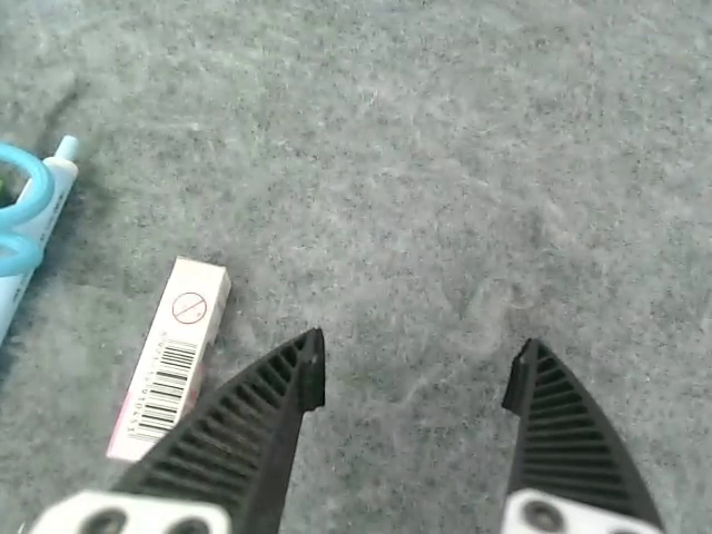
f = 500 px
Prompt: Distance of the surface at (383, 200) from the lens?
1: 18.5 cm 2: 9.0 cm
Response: 1: 18.5 cm

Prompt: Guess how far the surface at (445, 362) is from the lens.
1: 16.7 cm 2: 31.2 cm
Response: 1: 16.7 cm

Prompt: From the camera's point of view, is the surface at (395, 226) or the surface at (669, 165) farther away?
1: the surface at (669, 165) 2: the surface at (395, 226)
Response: 1: the surface at (669, 165)

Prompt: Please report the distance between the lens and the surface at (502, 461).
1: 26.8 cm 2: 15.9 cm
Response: 2: 15.9 cm

